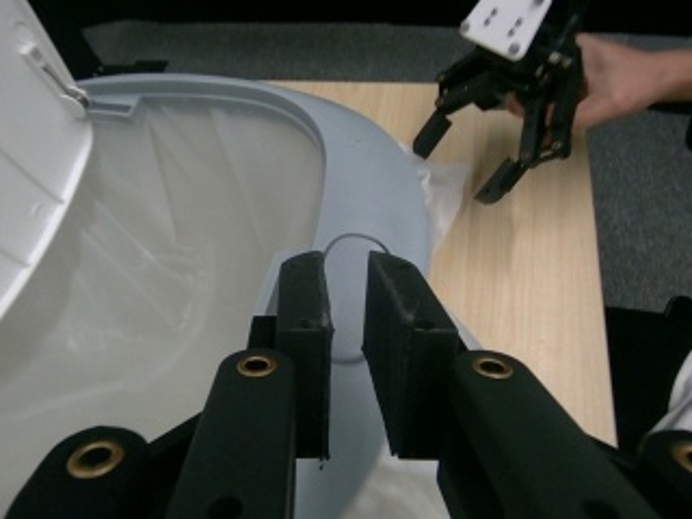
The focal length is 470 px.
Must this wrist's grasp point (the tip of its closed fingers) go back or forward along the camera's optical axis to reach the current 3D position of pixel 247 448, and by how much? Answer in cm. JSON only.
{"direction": "back", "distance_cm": 6.2}

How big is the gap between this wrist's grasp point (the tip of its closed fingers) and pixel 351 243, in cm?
3.6

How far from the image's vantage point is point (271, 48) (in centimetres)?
148.9

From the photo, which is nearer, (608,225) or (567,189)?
(567,189)

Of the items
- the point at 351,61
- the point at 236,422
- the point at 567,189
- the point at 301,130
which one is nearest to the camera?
the point at 236,422

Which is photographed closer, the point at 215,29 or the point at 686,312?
the point at 686,312

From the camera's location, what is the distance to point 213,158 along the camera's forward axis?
0.226 m

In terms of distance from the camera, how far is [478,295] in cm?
40.5

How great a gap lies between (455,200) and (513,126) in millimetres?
114

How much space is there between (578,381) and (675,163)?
1.114 meters

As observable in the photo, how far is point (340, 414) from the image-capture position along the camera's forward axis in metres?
0.112

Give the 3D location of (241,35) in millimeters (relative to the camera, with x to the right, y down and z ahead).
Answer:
(-353, -749, 1539)

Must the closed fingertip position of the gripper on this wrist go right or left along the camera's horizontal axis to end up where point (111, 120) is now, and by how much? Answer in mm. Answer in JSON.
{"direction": "left", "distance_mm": 107}

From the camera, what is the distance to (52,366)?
22.3 centimetres

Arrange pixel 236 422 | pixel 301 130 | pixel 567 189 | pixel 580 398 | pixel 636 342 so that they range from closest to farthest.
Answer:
pixel 236 422 → pixel 301 130 → pixel 580 398 → pixel 567 189 → pixel 636 342

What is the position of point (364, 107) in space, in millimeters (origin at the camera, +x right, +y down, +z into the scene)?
(19, -170, 529)

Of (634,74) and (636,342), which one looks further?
(636,342)

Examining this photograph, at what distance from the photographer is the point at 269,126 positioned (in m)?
0.202

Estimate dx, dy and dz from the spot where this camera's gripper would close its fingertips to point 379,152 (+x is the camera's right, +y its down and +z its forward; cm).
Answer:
(1.2, -4.5, 5.4)

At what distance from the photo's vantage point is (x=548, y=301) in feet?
1.303

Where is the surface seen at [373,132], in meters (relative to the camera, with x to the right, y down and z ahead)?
(0.009, -0.047, 0.175)

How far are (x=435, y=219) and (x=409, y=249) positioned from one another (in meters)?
0.304

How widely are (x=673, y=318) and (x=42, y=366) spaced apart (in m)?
0.573

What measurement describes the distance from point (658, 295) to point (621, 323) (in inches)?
26.89

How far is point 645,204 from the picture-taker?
117.0 cm

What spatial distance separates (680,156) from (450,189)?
107.6 centimetres

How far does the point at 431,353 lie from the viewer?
74 mm
